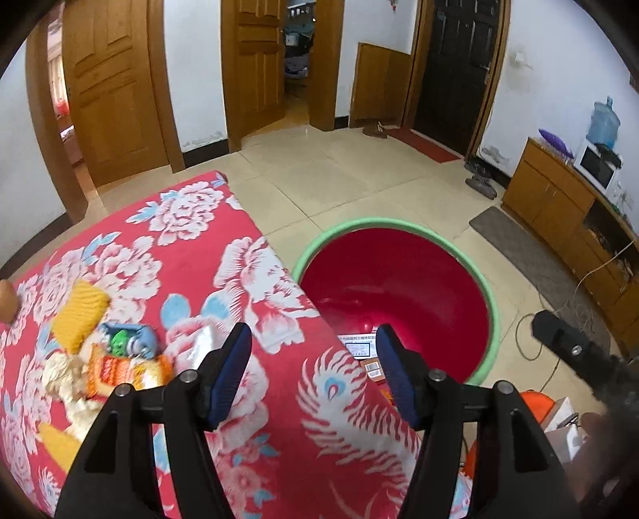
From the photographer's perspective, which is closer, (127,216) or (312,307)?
(312,307)

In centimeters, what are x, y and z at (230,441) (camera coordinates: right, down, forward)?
(-6.0, 12.4, 13.2)

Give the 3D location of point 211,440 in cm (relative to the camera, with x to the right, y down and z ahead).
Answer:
(-7.5, 12.6, 12.9)

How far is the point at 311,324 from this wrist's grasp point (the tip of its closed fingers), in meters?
0.07

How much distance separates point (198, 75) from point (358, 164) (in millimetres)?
1257

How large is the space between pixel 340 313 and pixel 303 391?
11.17 inches

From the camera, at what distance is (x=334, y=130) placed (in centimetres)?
202.8

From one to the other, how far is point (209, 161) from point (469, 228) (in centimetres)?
177.2

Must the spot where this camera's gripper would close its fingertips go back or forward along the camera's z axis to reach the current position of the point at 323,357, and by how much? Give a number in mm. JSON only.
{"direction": "forward", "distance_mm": 50}

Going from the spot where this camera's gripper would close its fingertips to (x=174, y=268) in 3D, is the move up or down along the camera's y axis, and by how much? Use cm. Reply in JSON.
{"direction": "up", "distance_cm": 3.1}

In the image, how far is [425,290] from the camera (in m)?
0.35

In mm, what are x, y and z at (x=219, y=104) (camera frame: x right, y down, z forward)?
(-659, -1086, 1318)

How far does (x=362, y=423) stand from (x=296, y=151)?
1.79 metres

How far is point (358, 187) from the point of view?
1.36 meters

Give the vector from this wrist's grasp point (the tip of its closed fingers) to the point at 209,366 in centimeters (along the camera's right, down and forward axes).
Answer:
(-4.0, 0.3, -5.0)

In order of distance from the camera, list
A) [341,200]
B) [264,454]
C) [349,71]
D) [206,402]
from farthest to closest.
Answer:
[349,71], [341,200], [264,454], [206,402]

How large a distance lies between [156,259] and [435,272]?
36.2cm

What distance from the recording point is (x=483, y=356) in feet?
0.64

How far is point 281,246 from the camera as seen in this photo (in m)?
1.03

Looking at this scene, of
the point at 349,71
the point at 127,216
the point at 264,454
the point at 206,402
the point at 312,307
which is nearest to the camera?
the point at 206,402

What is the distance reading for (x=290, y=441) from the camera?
0.14 m

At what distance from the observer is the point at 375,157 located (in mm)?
1667

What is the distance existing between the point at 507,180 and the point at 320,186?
172.4cm

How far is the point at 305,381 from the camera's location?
6.58 inches

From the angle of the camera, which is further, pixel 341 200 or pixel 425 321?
pixel 341 200

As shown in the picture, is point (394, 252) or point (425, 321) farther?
point (425, 321)

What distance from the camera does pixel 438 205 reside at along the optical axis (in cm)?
131.2
